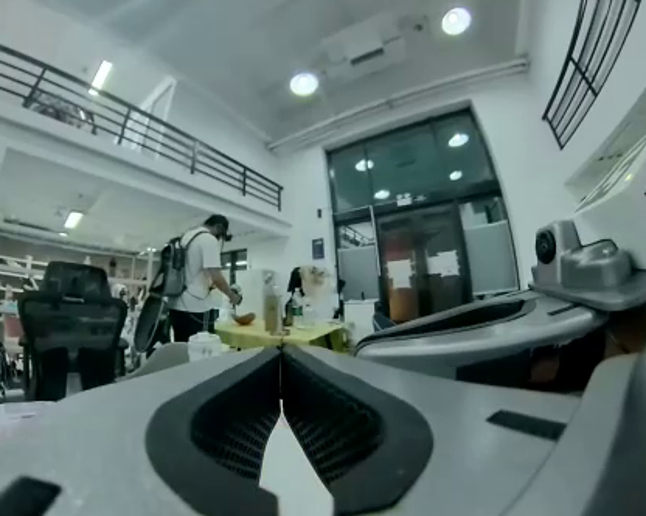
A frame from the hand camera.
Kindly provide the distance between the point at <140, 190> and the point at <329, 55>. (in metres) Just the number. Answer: 4.19
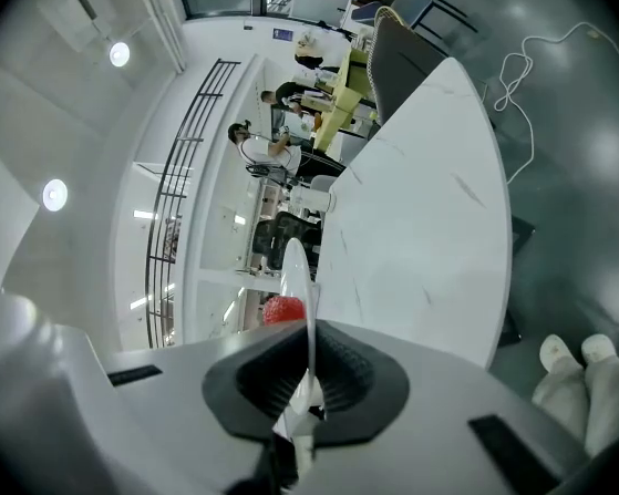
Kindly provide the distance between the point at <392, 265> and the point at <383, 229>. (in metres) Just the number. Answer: 0.08
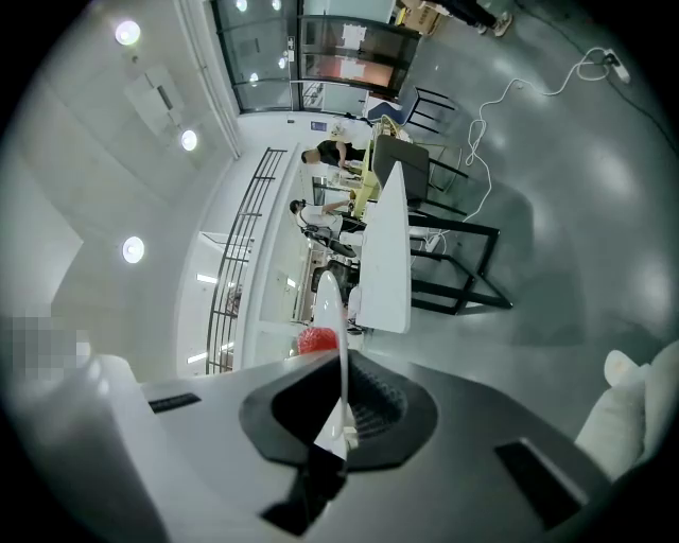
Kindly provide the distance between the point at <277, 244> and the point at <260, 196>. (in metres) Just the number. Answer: 1.64
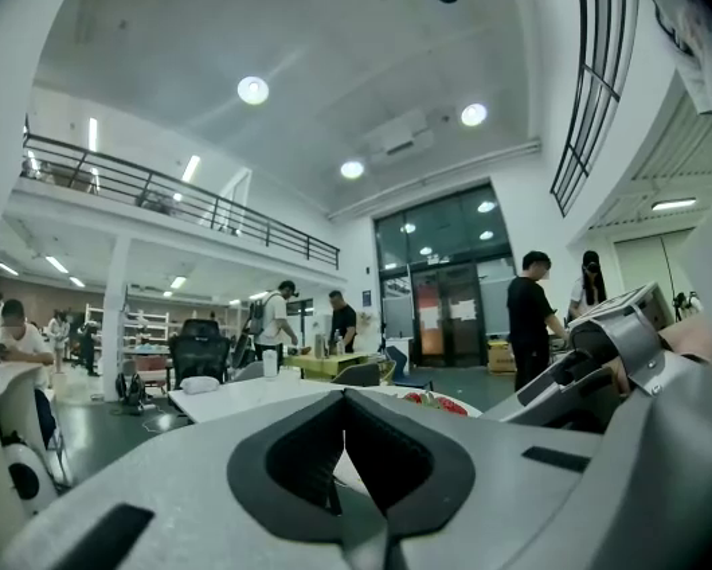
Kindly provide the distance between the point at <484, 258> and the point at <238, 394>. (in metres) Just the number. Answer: 5.52
